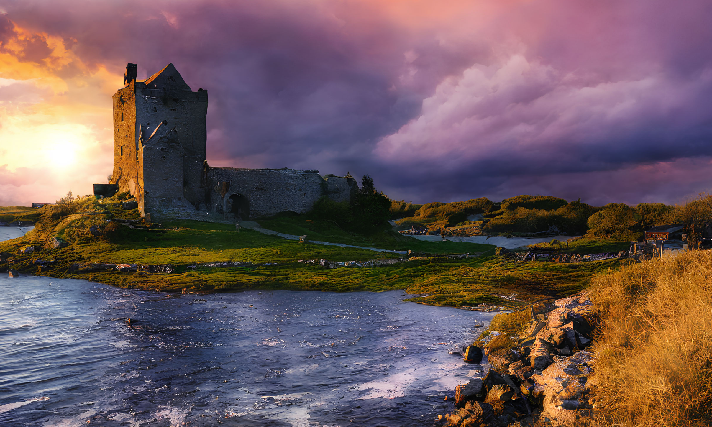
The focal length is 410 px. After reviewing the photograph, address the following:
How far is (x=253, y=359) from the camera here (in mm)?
10173

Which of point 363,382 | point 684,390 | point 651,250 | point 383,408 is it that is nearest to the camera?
point 684,390

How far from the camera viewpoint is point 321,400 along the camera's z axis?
7723mm

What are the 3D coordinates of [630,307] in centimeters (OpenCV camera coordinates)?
(536, 184, 815)

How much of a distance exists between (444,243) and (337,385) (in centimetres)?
4398

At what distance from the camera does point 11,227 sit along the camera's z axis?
74.1 metres

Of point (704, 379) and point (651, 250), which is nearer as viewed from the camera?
point (704, 379)

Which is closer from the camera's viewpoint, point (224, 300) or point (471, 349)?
point (471, 349)

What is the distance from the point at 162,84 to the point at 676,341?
50.3 metres

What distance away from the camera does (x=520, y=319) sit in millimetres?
11583

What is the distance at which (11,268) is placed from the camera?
1024 inches

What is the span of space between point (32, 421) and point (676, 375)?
9.81 metres

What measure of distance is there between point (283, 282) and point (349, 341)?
430 inches

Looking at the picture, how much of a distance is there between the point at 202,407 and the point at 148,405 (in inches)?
40.2

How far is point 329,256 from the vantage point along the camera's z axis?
28092 millimetres

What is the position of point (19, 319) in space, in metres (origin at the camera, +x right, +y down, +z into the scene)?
(-12.13, 3.82, 14.38)

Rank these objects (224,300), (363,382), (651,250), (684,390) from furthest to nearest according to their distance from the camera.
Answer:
(651,250) > (224,300) > (363,382) > (684,390)

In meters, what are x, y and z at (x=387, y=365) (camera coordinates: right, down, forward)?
(0.73, 3.58, 9.65)

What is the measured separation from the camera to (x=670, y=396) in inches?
183

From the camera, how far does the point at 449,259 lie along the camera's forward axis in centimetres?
2852

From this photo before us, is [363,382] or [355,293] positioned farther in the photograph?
[355,293]

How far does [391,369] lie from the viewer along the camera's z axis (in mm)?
9371

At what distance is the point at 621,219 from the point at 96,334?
5354 centimetres
